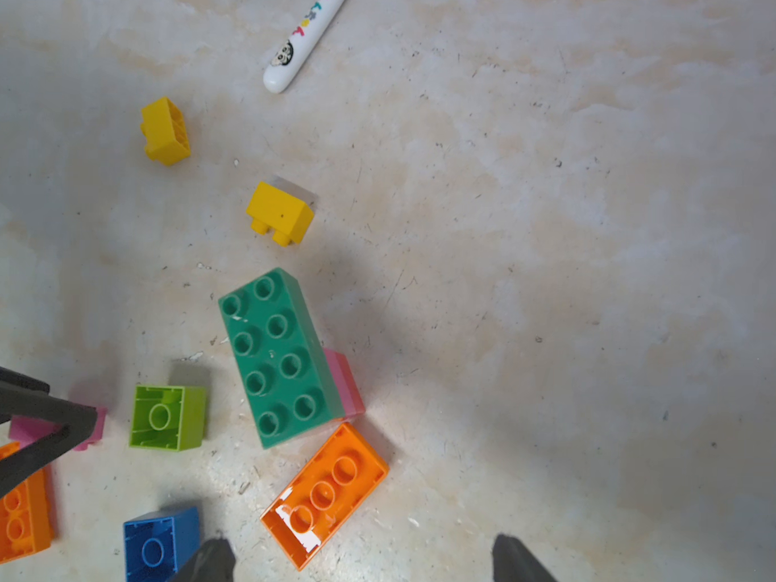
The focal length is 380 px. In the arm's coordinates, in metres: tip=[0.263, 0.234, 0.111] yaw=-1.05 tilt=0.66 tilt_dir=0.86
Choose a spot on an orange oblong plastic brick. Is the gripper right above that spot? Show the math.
Orange oblong plastic brick: at (324, 495)
Going straight down, the gripper lands at: (414, 471)
Gap right in the picture: about -0.045 m
Gap up in the picture: about -0.011 m
Picture right, in the arm's axes = (cos(yaw), sin(yaw)) = (cos(-1.05), sin(-1.05)) = (0.498, -0.867)
Picture up, in the arm's axes = (-sin(yaw), cos(yaw)) = (0.867, 0.498)
Move = gap right * picture right + gap up * picture up = -0.045 * (0.498, -0.867) + (-0.011) * (0.867, 0.498) = (-0.032, 0.034) m
New position = tip + move = (0.263, 0.234) + (-0.032, 0.034) = (0.231, 0.268) m
Length of the move = sqrt((-0.032)^2 + 0.034^2) = 0.047 m
Lined up (within 0.02 m)? 0.047 >= 0.02, so no
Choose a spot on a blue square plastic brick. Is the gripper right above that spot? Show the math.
Blue square plastic brick: at (160, 545)
Going straight down, the gripper lands at: (414, 471)
Gap right in the picture: about -0.127 m
Gap up in the picture: about -0.037 m
Picture right, in the arm's axes = (cos(yaw), sin(yaw)) = (cos(-1.05), sin(-1.05)) = (0.498, -0.867)
Picture up, in the arm's axes = (-sin(yaw), cos(yaw)) = (0.867, 0.498)
Move = gap right * picture right + gap up * picture up = -0.127 * (0.498, -0.867) + (-0.037) * (0.867, 0.498) = (-0.095, 0.092) m
New position = tip + move = (0.263, 0.234) + (-0.095, 0.092) = (0.168, 0.326) m
Length of the move = sqrt((-0.095)^2 + 0.092^2) = 0.132 m
Lined up (within 0.02 m)? 0.132 >= 0.02, so no
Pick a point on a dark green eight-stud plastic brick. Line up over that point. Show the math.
Dark green eight-stud plastic brick: at (280, 357)
Going straight down, the gripper lands at: (414, 471)
Gap right in the picture: about -0.047 m
Gap up in the picture: about 0.048 m
Picture right, in the arm's axes = (cos(yaw), sin(yaw)) = (cos(-1.05), sin(-1.05)) = (0.498, -0.867)
Picture up, in the arm's axes = (-sin(yaw), cos(yaw)) = (0.867, 0.498)
Move = gap right * picture right + gap up * picture up = -0.047 * (0.498, -0.867) + 0.048 * (0.867, 0.498) = (0.018, 0.065) m
New position = tip + move = (0.263, 0.234) + (0.018, 0.065) = (0.281, 0.299) m
Length of the move = sqrt(0.018^2 + 0.065^2) = 0.067 m
Lined up before the move (within 0.02 m)? 0.067 >= 0.02, so no
